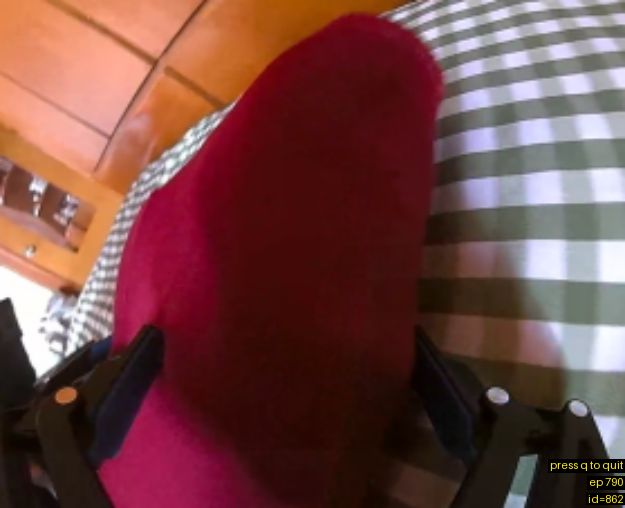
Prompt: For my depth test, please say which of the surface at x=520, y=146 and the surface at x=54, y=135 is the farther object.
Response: the surface at x=54, y=135

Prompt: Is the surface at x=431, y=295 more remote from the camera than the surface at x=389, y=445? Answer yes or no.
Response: yes

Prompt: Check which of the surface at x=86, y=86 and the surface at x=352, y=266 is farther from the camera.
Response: the surface at x=86, y=86

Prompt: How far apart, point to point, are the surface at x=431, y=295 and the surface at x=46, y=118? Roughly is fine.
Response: about 106 centimetres

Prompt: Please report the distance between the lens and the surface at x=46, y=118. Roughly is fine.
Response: about 65 centimetres

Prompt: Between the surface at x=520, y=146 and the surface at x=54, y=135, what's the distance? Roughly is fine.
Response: about 115 centimetres

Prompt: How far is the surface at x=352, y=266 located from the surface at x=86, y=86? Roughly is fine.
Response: about 77 centimetres

